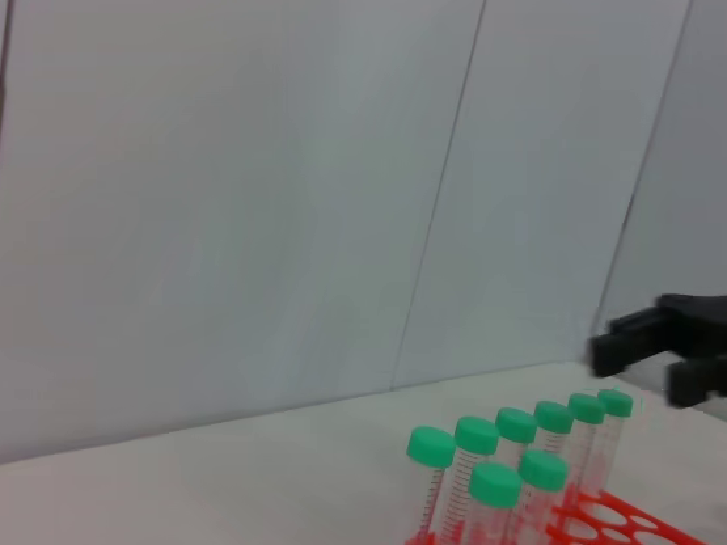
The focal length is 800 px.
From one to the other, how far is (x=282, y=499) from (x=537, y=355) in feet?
1.664

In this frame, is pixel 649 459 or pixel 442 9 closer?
pixel 442 9

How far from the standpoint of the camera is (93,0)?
443 millimetres

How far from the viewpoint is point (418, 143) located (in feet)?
2.211

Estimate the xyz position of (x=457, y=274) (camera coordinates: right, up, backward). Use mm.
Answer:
(91, -2, -777)

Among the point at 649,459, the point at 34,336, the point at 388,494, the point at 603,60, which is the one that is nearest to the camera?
the point at 34,336

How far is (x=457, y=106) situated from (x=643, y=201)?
384 millimetres

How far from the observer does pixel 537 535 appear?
14.38 inches

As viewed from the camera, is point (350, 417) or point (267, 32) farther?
point (350, 417)

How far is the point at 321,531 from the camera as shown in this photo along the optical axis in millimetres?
482

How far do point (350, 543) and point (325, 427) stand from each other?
0.161m

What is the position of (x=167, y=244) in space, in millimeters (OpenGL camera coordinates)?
(-130, 19, -527)

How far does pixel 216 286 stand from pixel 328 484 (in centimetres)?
15.9

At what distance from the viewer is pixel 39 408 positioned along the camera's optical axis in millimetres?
498

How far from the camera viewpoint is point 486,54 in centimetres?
69.9

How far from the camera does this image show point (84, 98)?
457mm

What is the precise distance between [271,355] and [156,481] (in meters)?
0.160

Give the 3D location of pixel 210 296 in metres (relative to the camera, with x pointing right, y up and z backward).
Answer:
(-0.110, -0.017, -0.567)

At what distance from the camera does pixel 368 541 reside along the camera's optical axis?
1.586 ft

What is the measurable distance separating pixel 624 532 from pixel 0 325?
0.377 meters

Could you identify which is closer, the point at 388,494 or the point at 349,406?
the point at 388,494

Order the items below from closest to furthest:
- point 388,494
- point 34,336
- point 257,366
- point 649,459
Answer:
point 34,336 → point 388,494 → point 257,366 → point 649,459

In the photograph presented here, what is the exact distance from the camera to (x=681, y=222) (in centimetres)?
94.8
